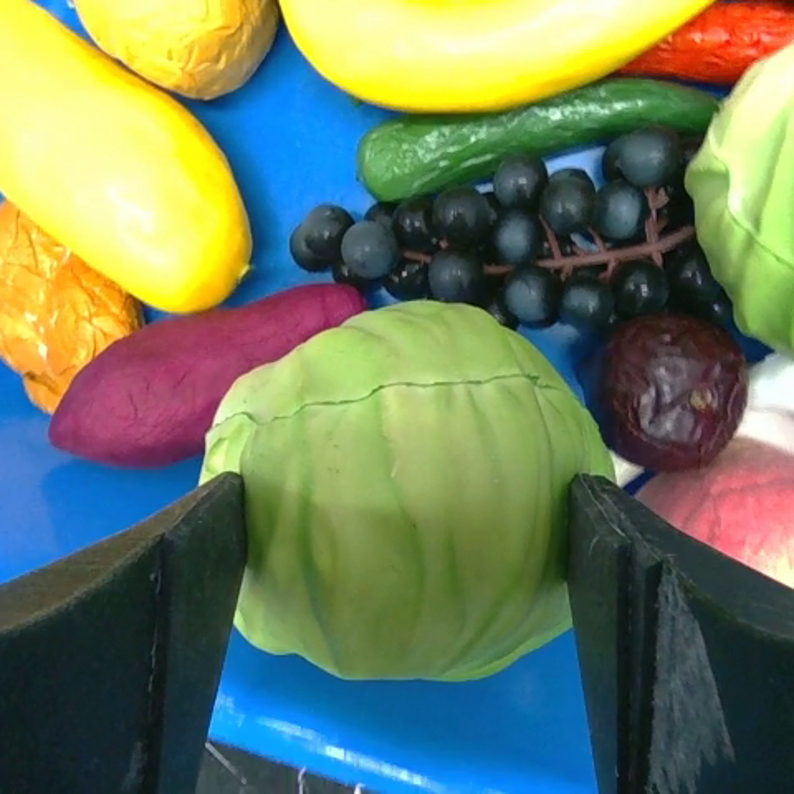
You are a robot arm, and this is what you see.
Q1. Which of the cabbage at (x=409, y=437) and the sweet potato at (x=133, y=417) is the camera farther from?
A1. sweet potato

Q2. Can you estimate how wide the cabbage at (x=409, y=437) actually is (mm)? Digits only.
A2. 74

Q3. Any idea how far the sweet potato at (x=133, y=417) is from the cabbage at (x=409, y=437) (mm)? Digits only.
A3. 142

